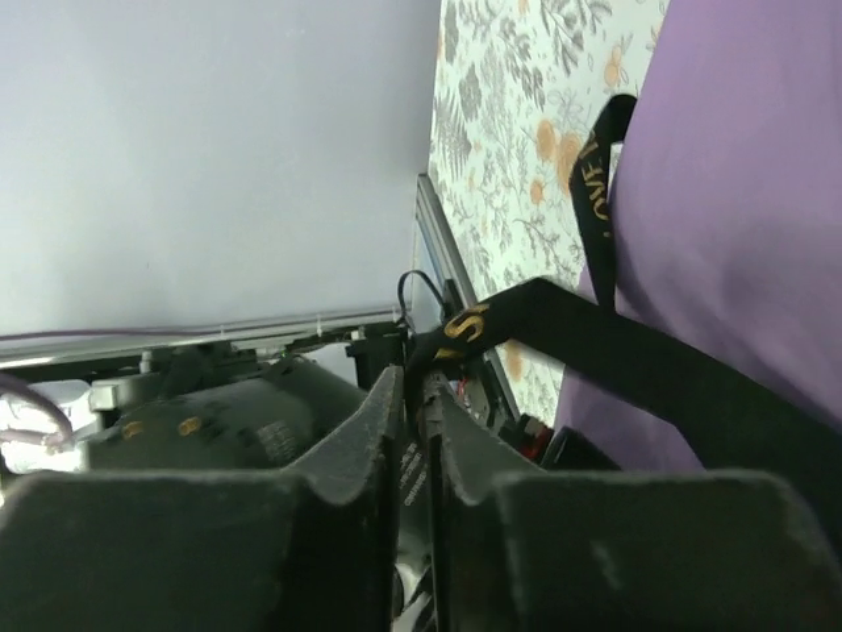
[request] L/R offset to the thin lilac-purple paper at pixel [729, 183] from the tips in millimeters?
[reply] right: 93
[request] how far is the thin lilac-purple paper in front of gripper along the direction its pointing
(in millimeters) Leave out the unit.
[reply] 42
